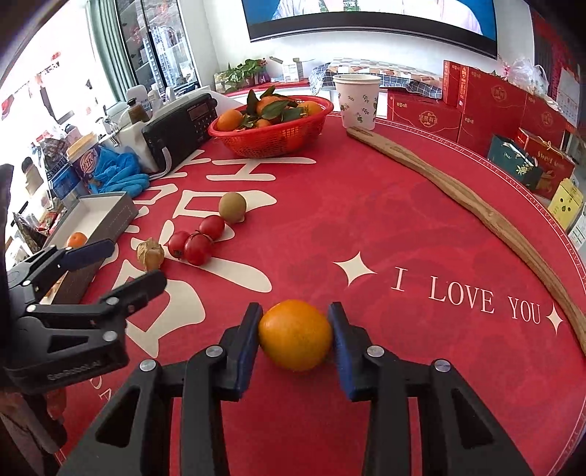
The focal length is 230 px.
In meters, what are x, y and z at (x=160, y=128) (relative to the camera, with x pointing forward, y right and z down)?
(0.253, -0.198, -0.179)

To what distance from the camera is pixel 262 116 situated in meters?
0.233

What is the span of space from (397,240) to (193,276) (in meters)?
0.160

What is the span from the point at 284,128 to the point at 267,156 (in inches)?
2.13

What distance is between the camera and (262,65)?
136.6 cm

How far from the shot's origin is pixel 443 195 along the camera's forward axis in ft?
0.606

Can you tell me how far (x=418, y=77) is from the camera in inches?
36.03

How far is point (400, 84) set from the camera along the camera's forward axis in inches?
38.20

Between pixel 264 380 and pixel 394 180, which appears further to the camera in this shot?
pixel 394 180

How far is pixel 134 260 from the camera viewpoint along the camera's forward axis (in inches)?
7.41

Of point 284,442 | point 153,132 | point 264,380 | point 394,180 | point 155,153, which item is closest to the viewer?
point 284,442

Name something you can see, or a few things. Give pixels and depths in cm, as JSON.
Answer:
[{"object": "red counter", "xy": [403, 219], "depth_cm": 17.2}]

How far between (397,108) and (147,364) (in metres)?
1.354

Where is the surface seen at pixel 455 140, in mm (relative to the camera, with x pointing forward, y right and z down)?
(921, 897, -618)

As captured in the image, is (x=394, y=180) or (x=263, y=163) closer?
(x=394, y=180)

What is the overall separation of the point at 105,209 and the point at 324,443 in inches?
15.99

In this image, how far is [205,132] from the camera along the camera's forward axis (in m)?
0.347

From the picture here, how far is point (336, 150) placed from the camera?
25.8cm
